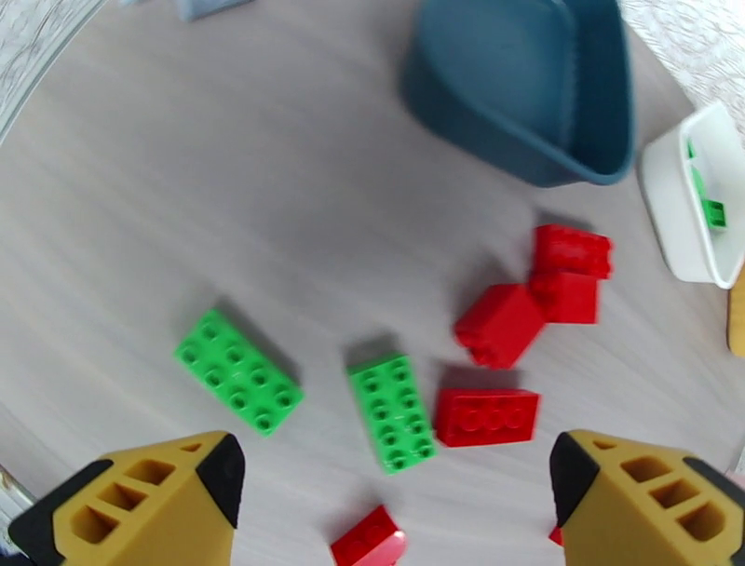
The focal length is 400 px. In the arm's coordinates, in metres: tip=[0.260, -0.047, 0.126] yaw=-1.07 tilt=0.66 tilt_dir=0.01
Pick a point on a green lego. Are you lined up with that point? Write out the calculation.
Green lego: pixel (384, 385)
Spot straight below the gripper: (310, 383)
Error right in the picture ≈ 0.034 m
Error up in the picture ≈ 0.002 m
Picture right, in the arm's axes = (cos(yaw), sin(yaw)) = (cos(-1.07), sin(-1.07)) = (0.480, -0.877)
Picture up, in the arm's axes = (-sin(yaw), cos(yaw)) = (0.877, 0.480)
Move = error right × picture right + error up × picture up = 0.034 × (0.480, -0.877) + 0.002 × (0.877, 0.480) = (0.018, -0.029) m
New position = tip + move = (0.260, -0.047) + (0.018, -0.029) = (0.278, -0.076) m
Length of the move = √(0.018² + (-0.029)²) = 0.034 m
Lined up (within 0.02 m)? 0.034 ≥ 0.02, so no
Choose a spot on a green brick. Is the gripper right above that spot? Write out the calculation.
Green brick: pixel (215, 352)
Spot straight below the gripper: (310, 383)
Error right in the picture ≈ -0.050 m
Error up in the picture ≈ 0.018 m
Picture right, in the arm's axes = (cos(yaw), sin(yaw)) = (cos(-1.07), sin(-1.07)) = (0.480, -0.877)
Picture up, in the arm's axes = (-sin(yaw), cos(yaw)) = (0.877, 0.480)
Move = error right × picture right + error up × picture up = -0.050 × (0.480, -0.877) + 0.018 × (0.877, 0.480) = (-0.008, 0.052) m
New position = tip + move = (0.260, -0.047) + (-0.008, 0.052) = (0.252, 0.005) m
Length of the move = √((-0.008)² + 0.052²) = 0.053 m
Lined up (within 0.02 m)? 0.053 ≥ 0.02, so no
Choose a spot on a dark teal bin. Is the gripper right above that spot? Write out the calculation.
Dark teal bin: pixel (521, 81)
Spot straight below the gripper: (310, 383)
Error right in the picture ≈ 0.150 m
Error up in the picture ≈ 0.213 m
Picture right, in the arm's axes = (cos(yaw), sin(yaw)) = (cos(-1.07), sin(-1.07)) = (0.480, -0.877)
Picture up, in the arm's axes = (-sin(yaw), cos(yaw)) = (0.877, 0.480)
Move = error right × picture right + error up × picture up = 0.150 × (0.480, -0.877) + 0.213 × (0.877, 0.480) = (0.259, -0.029) m
New position = tip + move = (0.260, -0.047) + (0.259, -0.029) = (0.519, -0.076) m
Length of the move = √(0.259² + (-0.029)²) = 0.261 m
Lined up (within 0.02 m)? 0.261 ≥ 0.02, so no
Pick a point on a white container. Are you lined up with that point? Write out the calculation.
White container: pixel (702, 254)
Spot straight below the gripper: (310, 383)
Error right in the picture ≈ 0.311 m
Error up in the picture ≈ 0.082 m
Picture right, in the arm's axes = (cos(yaw), sin(yaw)) = (cos(-1.07), sin(-1.07)) = (0.480, -0.877)
Picture up, in the arm's axes = (-sin(yaw), cos(yaw)) = (0.877, 0.480)
Move = error right × picture right + error up × picture up = 0.311 × (0.480, -0.877) + 0.082 × (0.877, 0.480) = (0.221, -0.233) m
New position = tip + move = (0.260, -0.047) + (0.221, -0.233) = (0.481, -0.280) m
Length of the move = √(0.221² + (-0.233)²) = 0.321 m
Lined up (within 0.02 m)? 0.321 ≥ 0.02, so no
